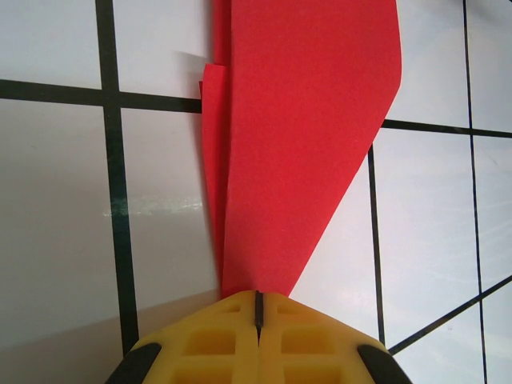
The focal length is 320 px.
Query: Which way should I jog the tool to line it up with the red paper at [315, 70], left or right?
Result: right
Query: Vertical offset of the red paper at [315, 70] w.r.t. gripper axis, end-effector frame. Give it in cm. Use signs: + is down.
Result: -6.2
Query: How much farther forward along the gripper's pointing direction is the red paper at [315, 70] than the fingertips? Give it in cm.
Result: 4.7
